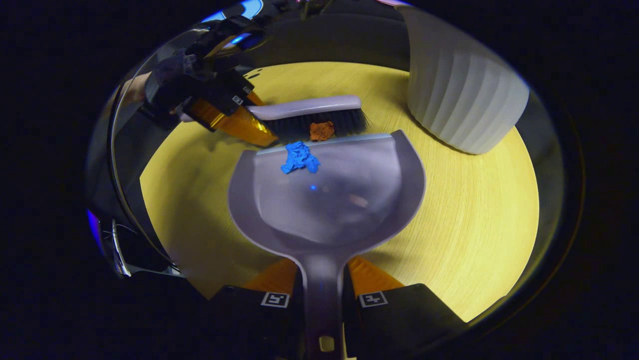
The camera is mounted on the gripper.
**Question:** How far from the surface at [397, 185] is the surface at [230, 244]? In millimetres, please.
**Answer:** 215 millimetres.

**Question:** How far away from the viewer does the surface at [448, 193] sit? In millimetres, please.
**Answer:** 146 millimetres.

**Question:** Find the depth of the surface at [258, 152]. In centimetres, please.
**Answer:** 20.5 centimetres.

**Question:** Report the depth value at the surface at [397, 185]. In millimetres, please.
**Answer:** 158 millimetres.

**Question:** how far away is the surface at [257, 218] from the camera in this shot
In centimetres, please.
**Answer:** 16.4 centimetres.

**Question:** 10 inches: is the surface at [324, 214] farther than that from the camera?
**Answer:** No.

